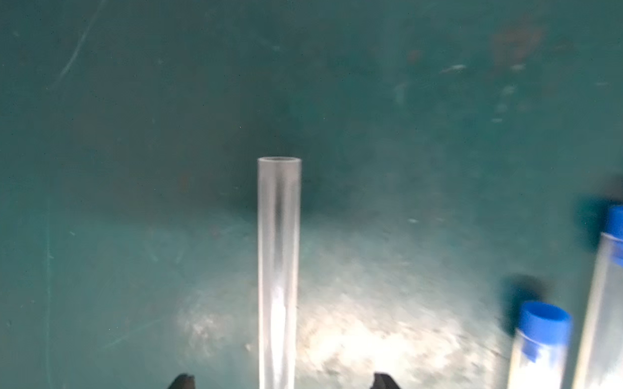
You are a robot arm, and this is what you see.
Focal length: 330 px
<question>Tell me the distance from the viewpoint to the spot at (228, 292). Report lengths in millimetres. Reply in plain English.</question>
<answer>Seen from the camera, the spot at (228, 292) lies at a depth of 133 millimetres.</answer>
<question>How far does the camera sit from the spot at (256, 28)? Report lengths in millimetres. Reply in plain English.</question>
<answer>The estimated depth of the spot at (256, 28) from the camera is 118 millimetres.</answer>
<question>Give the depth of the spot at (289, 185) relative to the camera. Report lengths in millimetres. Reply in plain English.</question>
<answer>The distance from the camera to the spot at (289, 185) is 128 millimetres.</answer>
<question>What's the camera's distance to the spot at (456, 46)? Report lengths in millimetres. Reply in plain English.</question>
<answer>From the viewpoint of this photo, the spot at (456, 46) is 123 millimetres away.</answer>
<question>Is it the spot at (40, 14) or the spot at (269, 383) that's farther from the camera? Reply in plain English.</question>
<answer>Of the spot at (40, 14) and the spot at (269, 383), the camera is farther from the spot at (269, 383).</answer>
